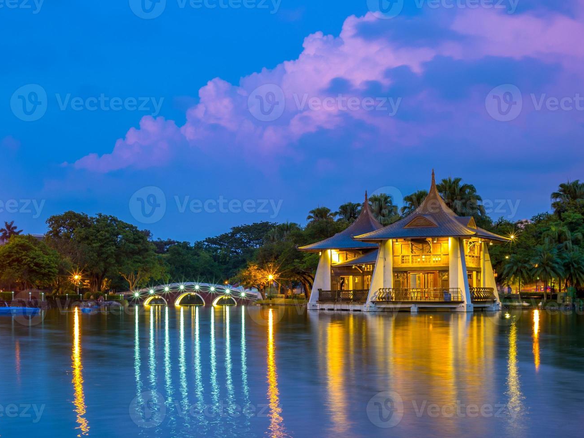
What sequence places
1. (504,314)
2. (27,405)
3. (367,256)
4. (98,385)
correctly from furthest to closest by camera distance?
(367,256)
(504,314)
(98,385)
(27,405)

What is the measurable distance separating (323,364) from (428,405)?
6357 mm

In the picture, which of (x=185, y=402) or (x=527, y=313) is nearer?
(x=185, y=402)

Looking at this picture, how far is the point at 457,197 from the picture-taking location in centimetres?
7301

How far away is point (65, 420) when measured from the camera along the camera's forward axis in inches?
465

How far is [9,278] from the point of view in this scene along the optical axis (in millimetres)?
67560

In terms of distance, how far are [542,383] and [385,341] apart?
11.1 metres

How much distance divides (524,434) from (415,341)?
15.8m

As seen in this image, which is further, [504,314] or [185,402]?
[504,314]

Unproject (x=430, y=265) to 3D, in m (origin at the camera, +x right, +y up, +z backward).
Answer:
(10.70, -3.58, -56.64)

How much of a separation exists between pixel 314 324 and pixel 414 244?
66.6 feet

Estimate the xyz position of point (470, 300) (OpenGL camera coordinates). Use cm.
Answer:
(1326, -603, -5435)

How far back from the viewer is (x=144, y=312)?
213ft

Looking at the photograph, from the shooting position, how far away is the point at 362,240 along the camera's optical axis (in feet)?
187

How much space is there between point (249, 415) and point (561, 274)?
56029 millimetres

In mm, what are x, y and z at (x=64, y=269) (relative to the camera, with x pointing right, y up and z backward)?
(-23625, -5224, -76231)

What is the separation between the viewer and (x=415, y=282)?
58119 millimetres

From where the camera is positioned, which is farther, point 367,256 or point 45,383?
point 367,256

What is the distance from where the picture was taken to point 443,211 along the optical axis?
56949 mm

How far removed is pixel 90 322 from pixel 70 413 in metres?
31.1

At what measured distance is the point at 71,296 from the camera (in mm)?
75599

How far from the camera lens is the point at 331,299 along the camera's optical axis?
63.6m

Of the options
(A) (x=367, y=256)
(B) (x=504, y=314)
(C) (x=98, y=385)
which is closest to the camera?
(C) (x=98, y=385)
